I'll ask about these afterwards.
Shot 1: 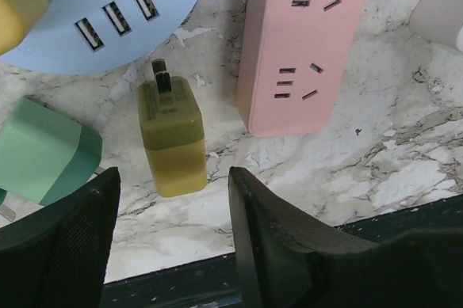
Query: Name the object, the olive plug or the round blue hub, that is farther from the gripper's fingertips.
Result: round blue hub
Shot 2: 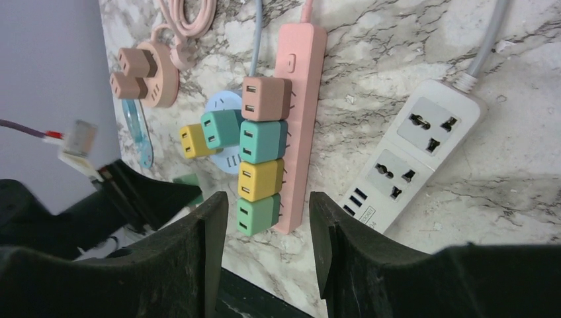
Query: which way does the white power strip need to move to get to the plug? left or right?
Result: left
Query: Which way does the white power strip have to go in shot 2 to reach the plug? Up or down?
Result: down
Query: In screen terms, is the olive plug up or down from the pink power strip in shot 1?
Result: down
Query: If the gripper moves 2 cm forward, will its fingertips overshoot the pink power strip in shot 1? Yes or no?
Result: no
